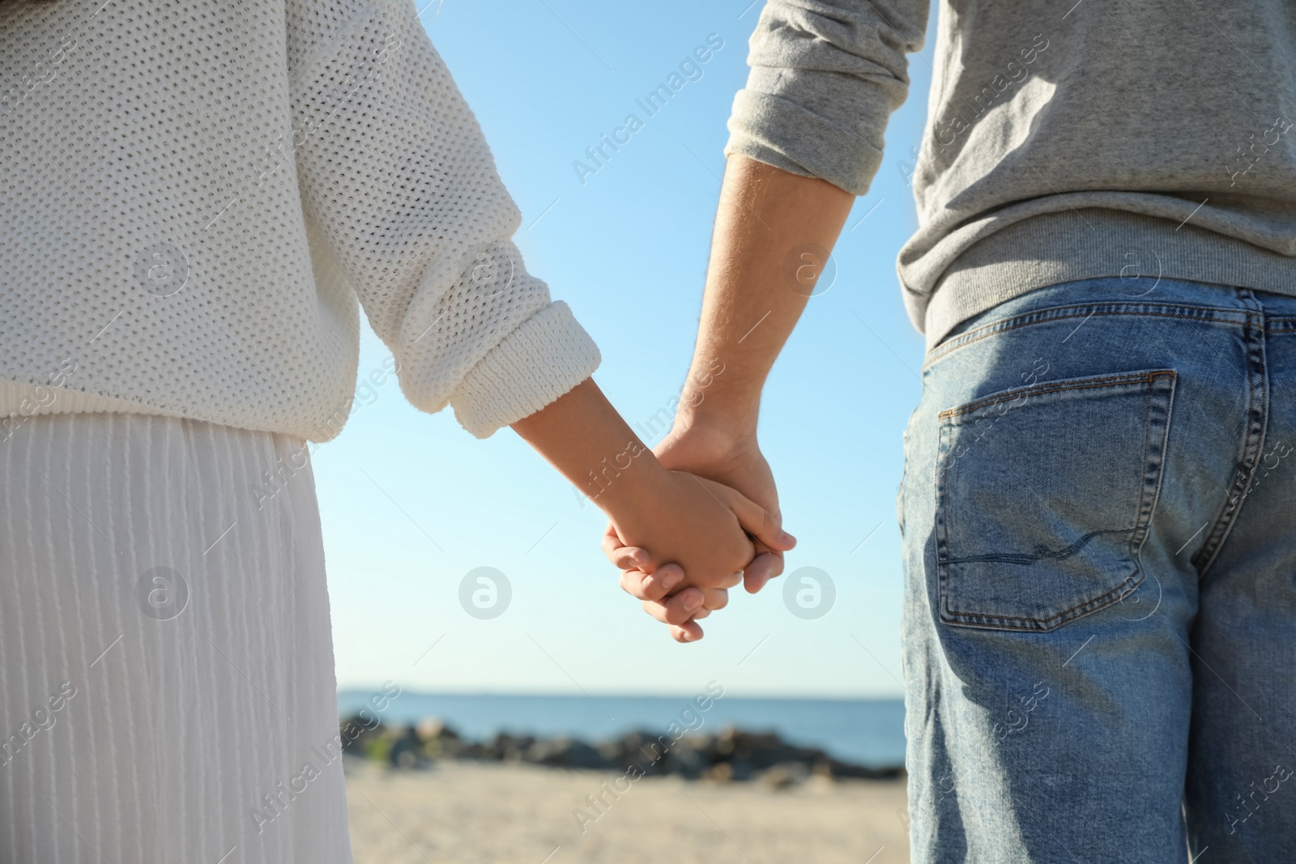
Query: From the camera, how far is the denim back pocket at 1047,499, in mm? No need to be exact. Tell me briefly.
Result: It's 978 mm away.
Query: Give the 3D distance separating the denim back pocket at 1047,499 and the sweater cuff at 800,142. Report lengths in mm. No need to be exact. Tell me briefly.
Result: Somewhere around 368 mm.
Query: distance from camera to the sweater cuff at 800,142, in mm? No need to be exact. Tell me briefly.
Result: I'd estimate 1186 mm.
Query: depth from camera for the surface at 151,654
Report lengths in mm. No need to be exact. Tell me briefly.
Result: Approximately 856 mm.
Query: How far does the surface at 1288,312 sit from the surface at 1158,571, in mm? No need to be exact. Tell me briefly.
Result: roughly 190 mm
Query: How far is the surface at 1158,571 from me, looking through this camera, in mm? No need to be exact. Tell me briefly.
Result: Somewhere near 991 mm.
